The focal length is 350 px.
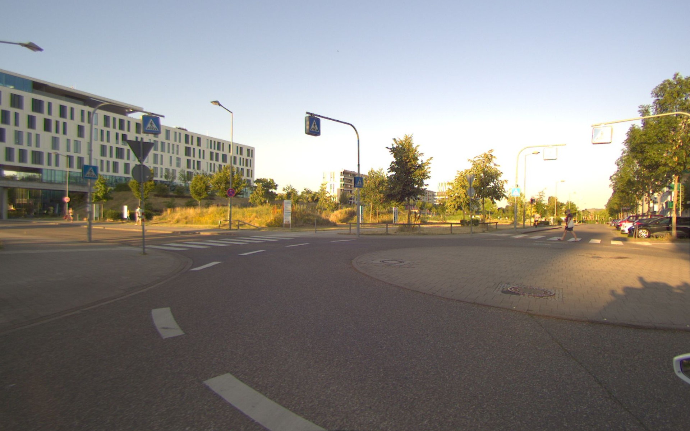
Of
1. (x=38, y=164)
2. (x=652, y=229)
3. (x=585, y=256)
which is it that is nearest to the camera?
(x=585, y=256)

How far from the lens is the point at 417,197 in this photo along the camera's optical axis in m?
26.0

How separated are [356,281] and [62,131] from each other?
3794 inches

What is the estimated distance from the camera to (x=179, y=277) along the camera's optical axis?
8.20 m

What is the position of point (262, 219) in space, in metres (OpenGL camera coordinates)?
(-7.73, -0.17, -32.04)

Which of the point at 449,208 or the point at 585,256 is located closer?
the point at 585,256

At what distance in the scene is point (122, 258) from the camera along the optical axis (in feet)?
36.1

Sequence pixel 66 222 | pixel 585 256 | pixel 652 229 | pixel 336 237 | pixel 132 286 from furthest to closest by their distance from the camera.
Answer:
pixel 66 222
pixel 652 229
pixel 336 237
pixel 585 256
pixel 132 286

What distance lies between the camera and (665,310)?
5.68m

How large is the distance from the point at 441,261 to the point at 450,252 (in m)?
2.69

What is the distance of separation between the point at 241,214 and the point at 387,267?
91.4ft

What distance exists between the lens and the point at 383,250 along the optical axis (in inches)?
529

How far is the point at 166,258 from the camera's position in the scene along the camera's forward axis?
37.2 feet

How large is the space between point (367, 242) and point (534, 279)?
9.52 m

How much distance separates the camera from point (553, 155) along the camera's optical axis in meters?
25.1

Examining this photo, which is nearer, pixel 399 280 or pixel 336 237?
pixel 399 280

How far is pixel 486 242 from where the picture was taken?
55.9ft

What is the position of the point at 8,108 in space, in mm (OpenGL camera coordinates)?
(-67195, 20936, -70115)

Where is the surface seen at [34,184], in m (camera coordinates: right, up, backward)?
(-57.31, 5.86, -64.83)

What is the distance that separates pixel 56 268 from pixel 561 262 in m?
13.7

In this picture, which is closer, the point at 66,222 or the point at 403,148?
the point at 403,148

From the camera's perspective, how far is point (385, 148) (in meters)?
25.5

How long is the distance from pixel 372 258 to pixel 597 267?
20.6 feet
